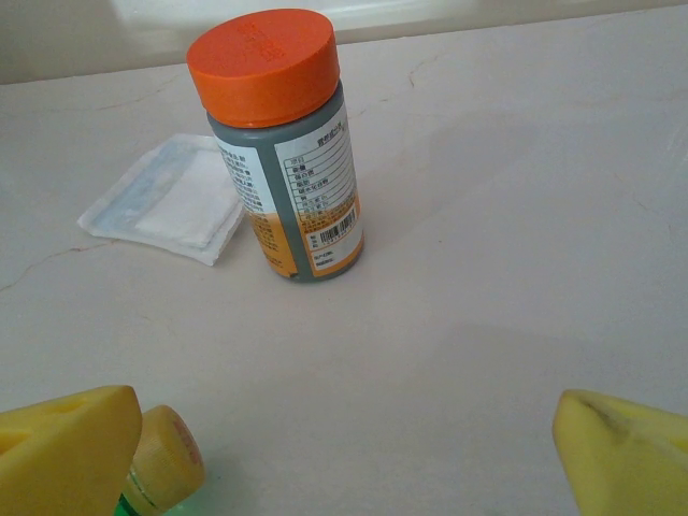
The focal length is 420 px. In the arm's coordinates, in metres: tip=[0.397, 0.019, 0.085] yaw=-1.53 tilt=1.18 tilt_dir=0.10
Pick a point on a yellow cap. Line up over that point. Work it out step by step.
Yellow cap: at (161, 462)
Going straight down, the gripper lands at: (373, 485)
Gap right in the picture ≈ -0.061 m
Gap up in the picture ≈ -0.002 m
Picture right, in the arm's axes = (cos(yaw), sin(yaw)) = (cos(-1.53), sin(-1.53)) = (0.041, -0.999)
Picture up, in the arm's axes = (-sin(yaw), cos(yaw)) = (0.999, 0.041)
Move = gap right * picture right + gap up * picture up = -0.061 * (0.041, -0.999) + (-0.002) * (0.999, 0.041) = (-0.004, 0.061) m
Target = tip + move = (0.397, 0.019) + (-0.004, 0.061) = (0.393, 0.080) m
Distance to move = sqrt((-0.004)^2 + 0.061^2) = 0.061 m
Lined up before moving (within 0.02 m)? 0.061 >= 0.02, so no
